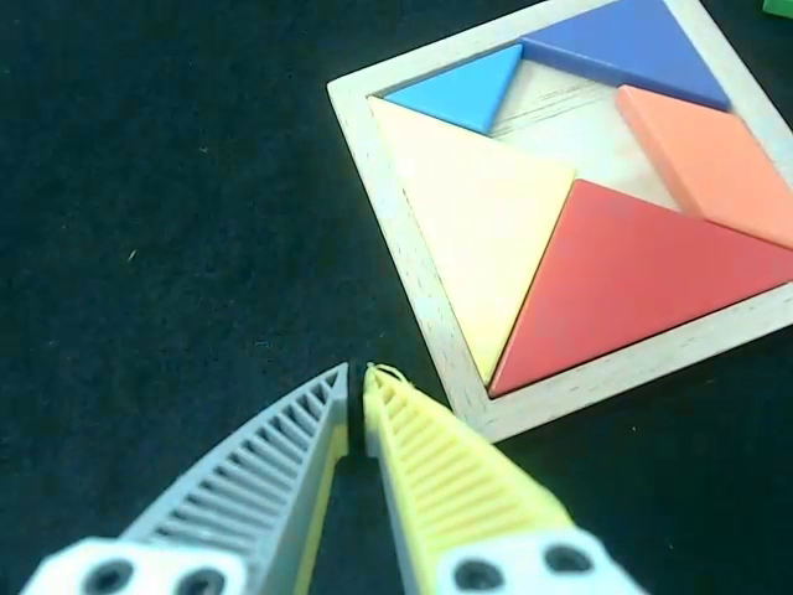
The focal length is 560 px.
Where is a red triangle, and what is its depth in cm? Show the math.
Position in the image: (632, 269)
Endpoints: (585, 181), (646, 336)
Span in pixels = sqrt((646 - 585)**2 + (336 - 181)**2) = 167 px
True span ~ 4.9 cm
Depth = focal length * true span / span in pixels = 560 * 4.9 / 167 = 16.4 cm
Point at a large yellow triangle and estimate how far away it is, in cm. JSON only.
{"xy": [486, 198], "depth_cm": 17.2}
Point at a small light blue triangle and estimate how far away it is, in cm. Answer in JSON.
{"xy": [464, 96], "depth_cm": 18.3}
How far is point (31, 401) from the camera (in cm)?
16.4
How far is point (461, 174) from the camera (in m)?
0.175
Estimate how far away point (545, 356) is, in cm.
15.6
